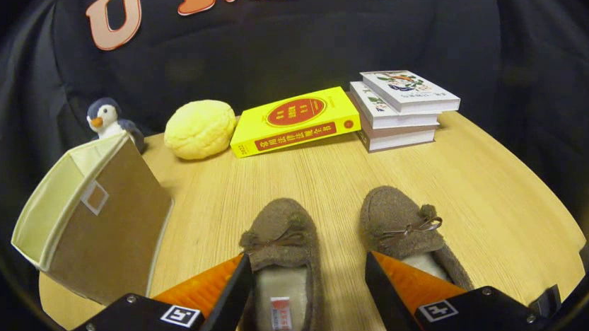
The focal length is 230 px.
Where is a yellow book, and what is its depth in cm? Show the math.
Pixel: (311, 117)
Edge pixels: (233, 135), (354, 107)
Apparent size = sqrt((354 - 233)^2 + (135 - 107)^2) = 124 px
Real size ≈ 25.8 cm
Distance from the camera = focal length * real size / apparent size = 230 * 25.8 / 124 = 47.9 cm
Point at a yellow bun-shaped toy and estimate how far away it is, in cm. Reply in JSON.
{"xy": [201, 124], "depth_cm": 42.2}
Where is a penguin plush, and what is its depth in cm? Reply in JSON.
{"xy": [110, 127], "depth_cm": 43.5}
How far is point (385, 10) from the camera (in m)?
0.53
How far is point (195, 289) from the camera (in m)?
0.09
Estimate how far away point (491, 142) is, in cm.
41.0
